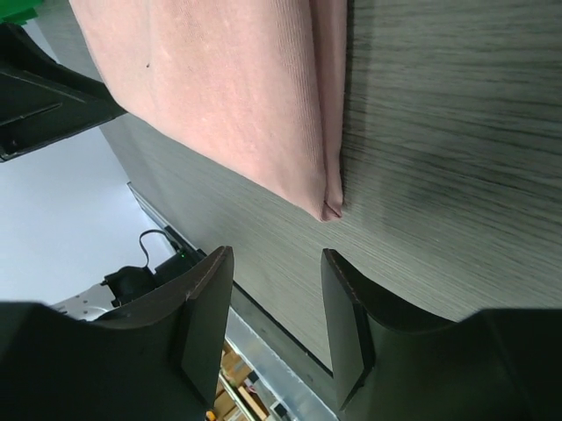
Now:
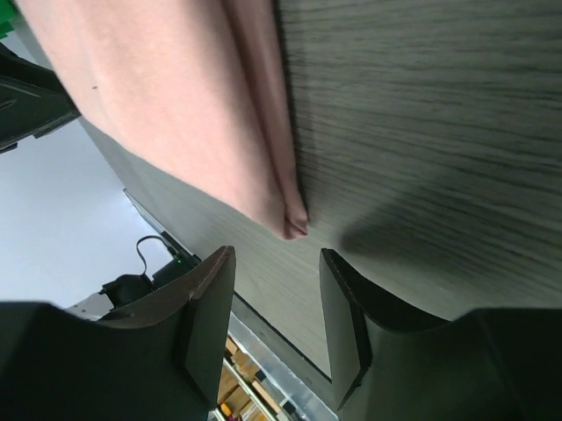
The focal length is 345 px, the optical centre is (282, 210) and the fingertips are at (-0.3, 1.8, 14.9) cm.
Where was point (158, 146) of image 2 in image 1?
[203, 126]
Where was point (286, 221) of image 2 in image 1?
[324, 202]
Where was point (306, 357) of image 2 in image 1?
[310, 353]
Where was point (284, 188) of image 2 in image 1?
[328, 168]
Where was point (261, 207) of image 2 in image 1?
[305, 185]
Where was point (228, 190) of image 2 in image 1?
[271, 170]
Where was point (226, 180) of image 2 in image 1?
[271, 159]
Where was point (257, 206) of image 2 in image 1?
[301, 184]
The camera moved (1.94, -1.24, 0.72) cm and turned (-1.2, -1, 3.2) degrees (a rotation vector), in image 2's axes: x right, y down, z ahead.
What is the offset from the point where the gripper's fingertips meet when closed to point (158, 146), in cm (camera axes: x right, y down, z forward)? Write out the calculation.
Same point in image 1: (203, 126)
Lens distortion: small
With the camera's turn undone = (203, 126) rotated by (1.2, 1, -3.2) degrees = (204, 123)
Shift in x = 204 − 158 = 46 px
Pixels from centre = 204 − 282 = -78 px
Depth = (focal length × move right − pixels from centre × move ahead) / shift = (345 × 1.94 − (-78) × 0.72) / 46 = (669.3 − (-56.16)) / 46 = 725.46 / 46 = 15.8 cm
Right of the camera = (x − centre x) × depth / focal length = (158 − 282) × 15.8 / 345 = -5.7 cm
Down from the camera = (y − centre y) × depth / focal length = (146 − 210) × 15.8 / 345 = -2.9 cm
From the fingertips = (right, down, depth) − fingertips = (-5.7, -2.9, 15.8) − (-0.3, 1.8, 14.9) = (-5.4, -4.7, 0.9) cm
Between the fingers? no
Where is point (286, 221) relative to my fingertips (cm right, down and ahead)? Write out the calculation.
Same point in image 1: (324, 202)
Lens distortion: small
With the camera's turn undone = (324, 202) rotated by (1.2, 1, -3.2) degrees = (329, 192)
Shift in x = 329 − 286 = 43 px
Pixels from centre = 329 − 282 = 47 px
Depth = (focal length × move right − pixels from centre × move ahead) / shift = (345 × 1.94 − 47 × 0.72) / 43 = (669.3 − 33.84) / 43 = 635.46 / 43 = 14.8 cm
Right of the camera = (x − centre x) × depth / focal length = (286 − 282) × 14.8 / 345 = 0.2 cm
Down from the camera = (y − centre y) × depth / focal length = (221 − 210) × 14.8 / 345 = 0.5 cm
From the fingertips = (right, down, depth) − fingertips = (0.2, 0.5, 14.8) − (-0.3, 1.8, 14.9) = (0.5, -1.3, -0.1) cm
Between the fingers? maybe
